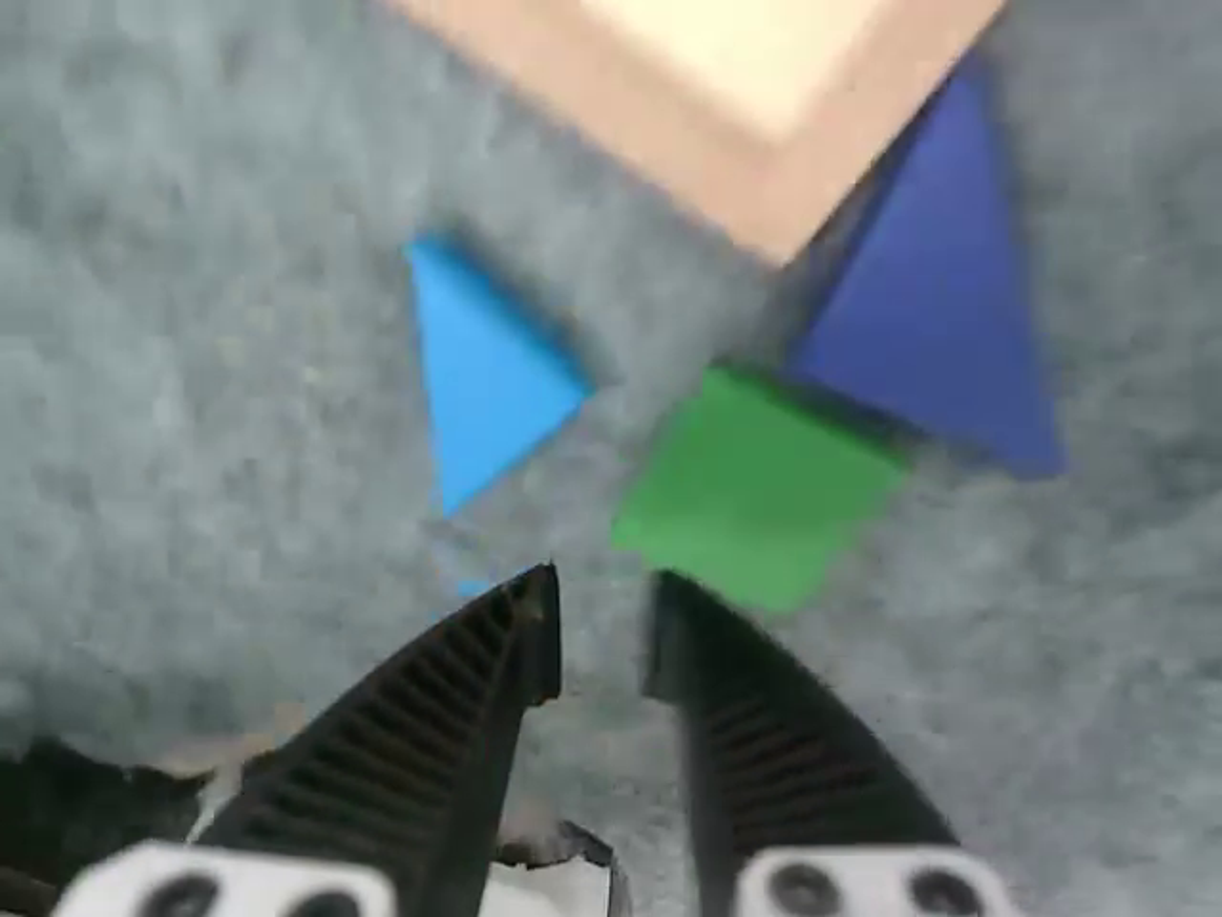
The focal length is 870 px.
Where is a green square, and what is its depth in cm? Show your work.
Location: (755, 488)
Edges: (658, 437), (852, 540)
Span in pixels = sqrt((852 - 658)^2 + (540 - 437)^2) = 220 px
Physical span ≈ 3.7 cm
Distance from the camera = focal length * physical span / span in pixels = 870 * 3.7 / 220 = 14.6 cm
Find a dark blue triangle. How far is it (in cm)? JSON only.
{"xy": [936, 304], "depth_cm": 12.5}
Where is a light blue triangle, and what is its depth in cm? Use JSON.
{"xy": [487, 373], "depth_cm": 13.0}
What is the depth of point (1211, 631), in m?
0.160
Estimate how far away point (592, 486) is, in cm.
15.2
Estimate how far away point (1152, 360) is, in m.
0.132
